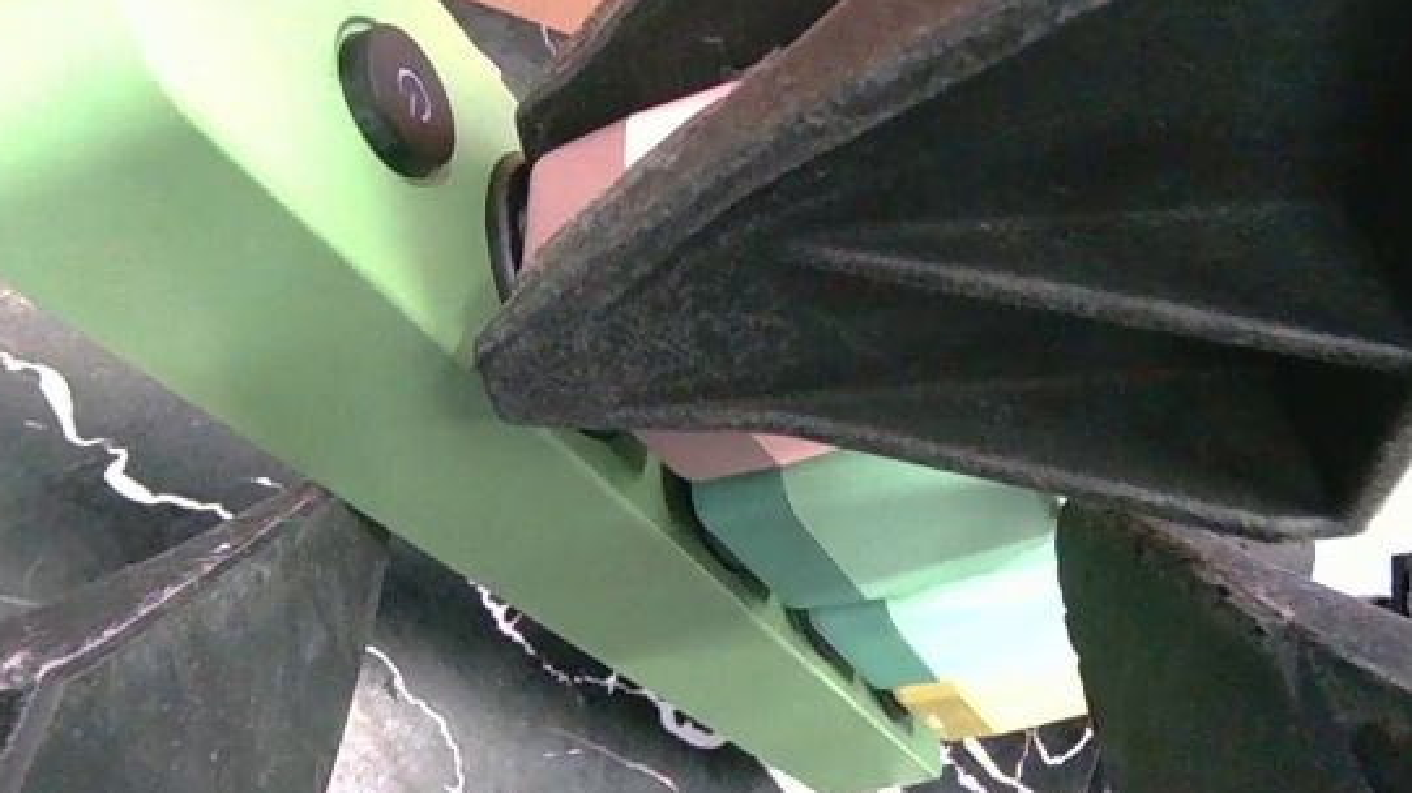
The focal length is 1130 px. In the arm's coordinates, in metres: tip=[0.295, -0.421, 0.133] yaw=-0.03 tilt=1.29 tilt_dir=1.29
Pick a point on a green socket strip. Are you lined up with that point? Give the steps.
Green socket strip: at (110, 136)
Where the gripper would land, going straight down: (713, 497)
Error right in the image ≈ -0.081 m
Error up in the image ≈ 0.014 m
Image right, in the arm's axes = (cos(yaw), sin(yaw)) = (cos(-0.03), sin(-0.03)) = (1.000, -0.030)
Image up, in the arm's axes = (-sin(yaw), cos(yaw)) = (0.030, 1.000)
Move = error right * image right + error up * image up = -0.081 * (1.000, -0.030) + 0.014 * (0.030, 1.000) = (-0.081, 0.016) m
Goal = tip + move = (0.295, -0.421) + (-0.081, 0.016) = (0.214, -0.405) m
Length of the move = sqrt((-0.081)^2 + 0.016^2) = 0.083 m
Lined up (within 0.02 m)? 0.083 >= 0.02, so no
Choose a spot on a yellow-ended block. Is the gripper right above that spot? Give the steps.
Yellow-ended block: at (993, 705)
Where the gripper would land, going straight down: (713, 497)
Error right in the image ≈ 0.091 m
Error up in the image ≈ -0.024 m
Image right, in the arm's axes = (cos(yaw), sin(yaw)) = (cos(-0.03), sin(-0.03)) = (1.000, -0.030)
Image up, in the arm's axes = (-sin(yaw), cos(yaw)) = (0.030, 1.000)
Move = error right * image right + error up * image up = 0.091 * (1.000, -0.030) + (-0.024) * (0.030, 1.000) = (0.090, -0.027) m
Goal = tip + move = (0.295, -0.421) + (0.090, -0.027) = (0.385, -0.448) m
Length of the move = sqrt(0.090^2 + (-0.027)^2) = 0.094 m
Lined up (within 0.02 m)? 0.094 >= 0.02, so no
